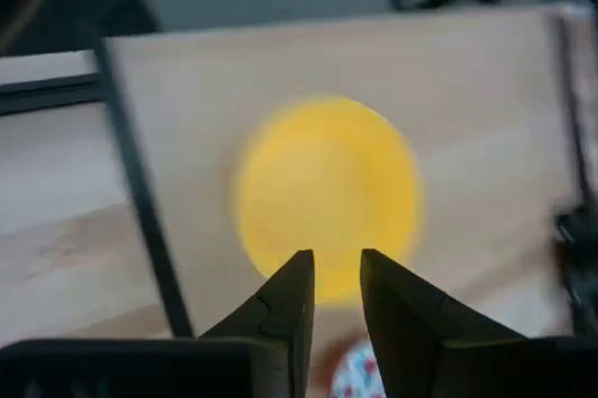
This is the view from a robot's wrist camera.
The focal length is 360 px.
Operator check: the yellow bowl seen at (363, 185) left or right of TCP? right
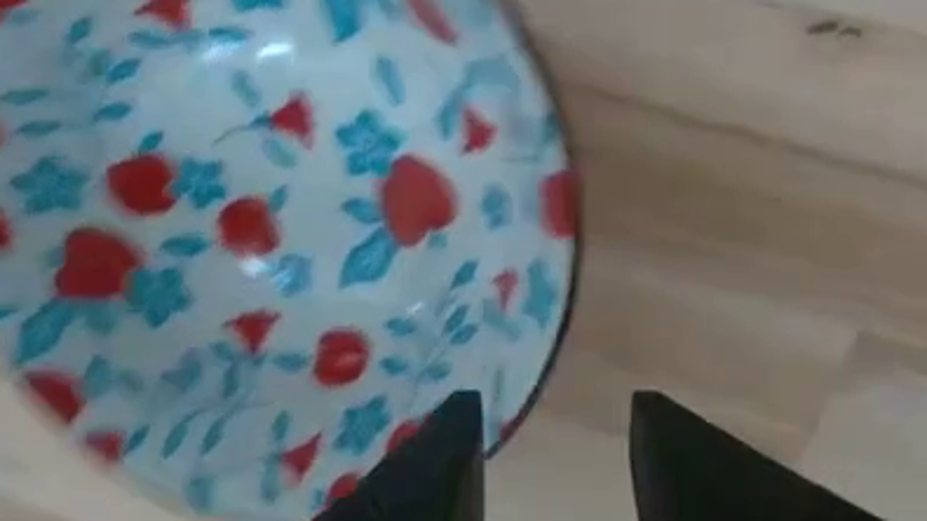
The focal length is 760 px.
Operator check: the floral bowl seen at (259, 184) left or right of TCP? left
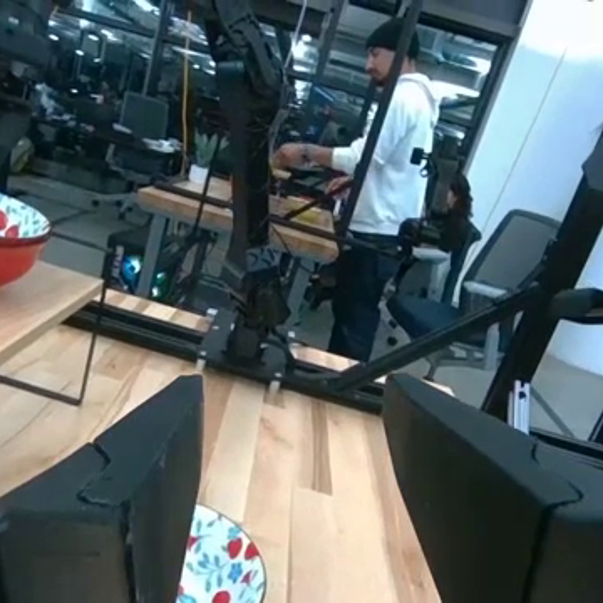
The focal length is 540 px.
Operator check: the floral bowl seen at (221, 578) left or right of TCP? left
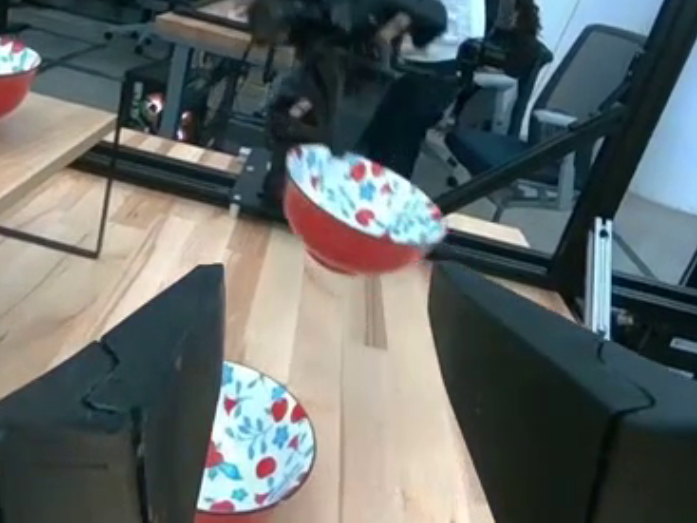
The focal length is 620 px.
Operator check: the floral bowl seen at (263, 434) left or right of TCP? left
